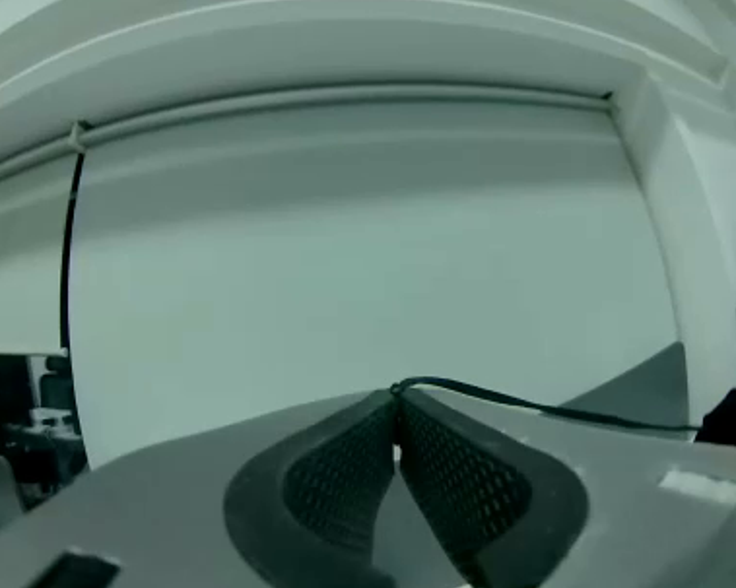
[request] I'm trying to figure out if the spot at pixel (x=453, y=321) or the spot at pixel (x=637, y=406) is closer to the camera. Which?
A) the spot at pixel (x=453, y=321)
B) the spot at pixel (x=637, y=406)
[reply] B)
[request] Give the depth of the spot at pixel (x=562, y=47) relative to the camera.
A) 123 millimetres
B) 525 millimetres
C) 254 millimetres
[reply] B)
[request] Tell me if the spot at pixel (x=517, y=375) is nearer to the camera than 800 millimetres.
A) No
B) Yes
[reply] B)
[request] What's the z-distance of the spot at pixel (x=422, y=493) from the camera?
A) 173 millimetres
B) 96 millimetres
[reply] B)
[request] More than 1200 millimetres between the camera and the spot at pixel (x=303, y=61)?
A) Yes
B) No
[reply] B)
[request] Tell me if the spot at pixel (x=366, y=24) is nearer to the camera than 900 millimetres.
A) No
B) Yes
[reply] B)
